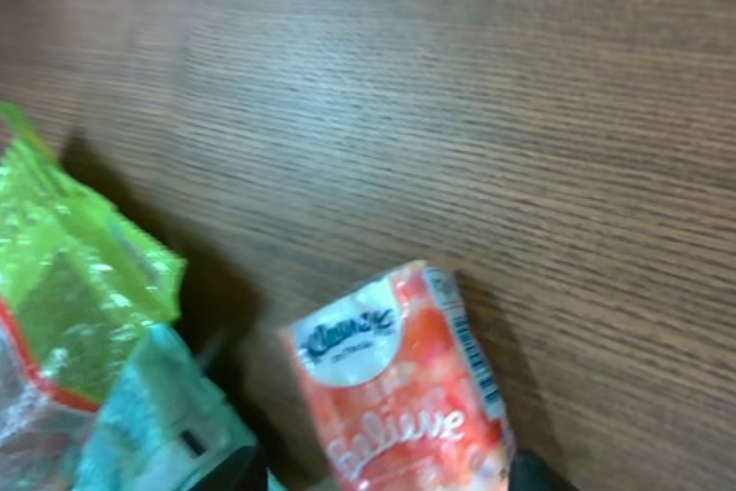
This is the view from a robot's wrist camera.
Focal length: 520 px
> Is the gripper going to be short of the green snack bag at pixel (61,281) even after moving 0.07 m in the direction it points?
yep
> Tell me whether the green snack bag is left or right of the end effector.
left
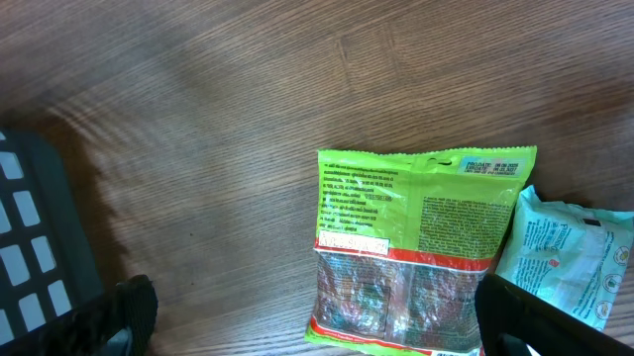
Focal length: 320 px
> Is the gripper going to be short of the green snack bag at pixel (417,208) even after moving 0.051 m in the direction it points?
yep
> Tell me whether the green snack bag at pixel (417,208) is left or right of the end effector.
right
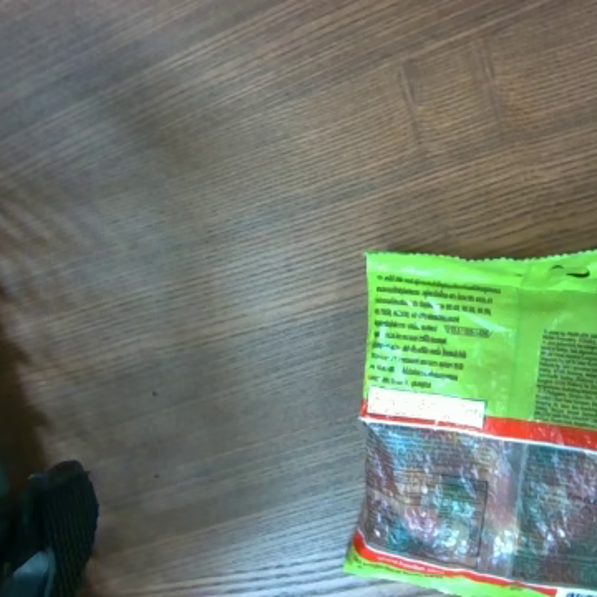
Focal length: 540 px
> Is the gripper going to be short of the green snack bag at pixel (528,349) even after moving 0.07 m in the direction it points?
yep
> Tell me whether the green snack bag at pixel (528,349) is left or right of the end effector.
right
